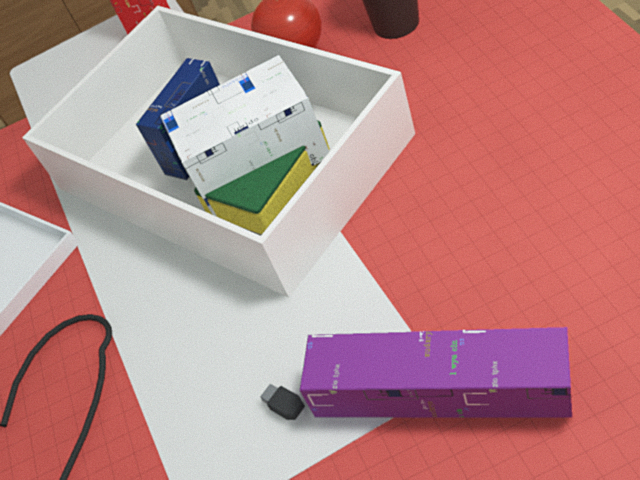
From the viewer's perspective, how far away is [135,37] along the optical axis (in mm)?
872

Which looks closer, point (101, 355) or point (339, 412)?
point (339, 412)

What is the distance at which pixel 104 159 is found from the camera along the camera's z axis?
873 millimetres

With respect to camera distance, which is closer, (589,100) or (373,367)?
(373,367)

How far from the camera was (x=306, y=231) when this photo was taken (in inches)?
27.45

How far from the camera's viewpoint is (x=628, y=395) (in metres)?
0.59

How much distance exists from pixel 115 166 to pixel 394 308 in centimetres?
34.6

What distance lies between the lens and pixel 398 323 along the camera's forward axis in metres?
0.67

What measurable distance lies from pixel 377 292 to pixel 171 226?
0.633ft

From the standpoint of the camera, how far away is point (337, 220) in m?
0.73

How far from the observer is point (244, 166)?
0.75 meters

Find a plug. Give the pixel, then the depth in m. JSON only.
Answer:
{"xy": [282, 402], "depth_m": 0.638}

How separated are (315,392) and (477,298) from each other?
0.15 meters

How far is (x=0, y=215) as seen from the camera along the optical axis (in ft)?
2.82

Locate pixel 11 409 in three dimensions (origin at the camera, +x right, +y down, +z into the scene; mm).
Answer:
(-255, 140, 709)

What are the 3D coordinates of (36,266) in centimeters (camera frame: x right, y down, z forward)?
(-26.5, 2.5, 80.3)

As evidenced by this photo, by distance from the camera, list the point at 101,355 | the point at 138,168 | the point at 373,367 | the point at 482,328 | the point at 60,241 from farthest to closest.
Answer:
1. the point at 138,168
2. the point at 60,241
3. the point at 101,355
4. the point at 482,328
5. the point at 373,367

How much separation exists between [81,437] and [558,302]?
382 mm
